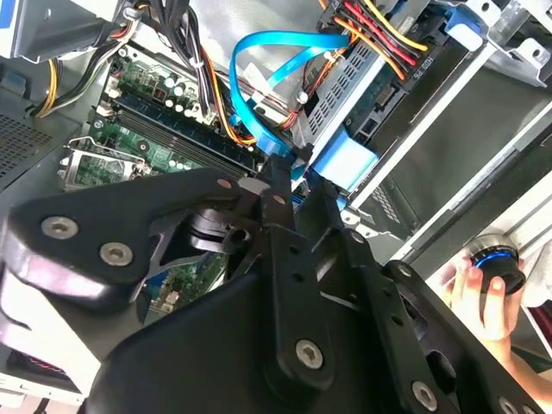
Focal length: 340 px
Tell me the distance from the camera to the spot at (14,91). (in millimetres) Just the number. 300
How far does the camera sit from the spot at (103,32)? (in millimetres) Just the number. 211
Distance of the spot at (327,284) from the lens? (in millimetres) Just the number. 113
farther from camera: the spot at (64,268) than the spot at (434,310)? No.
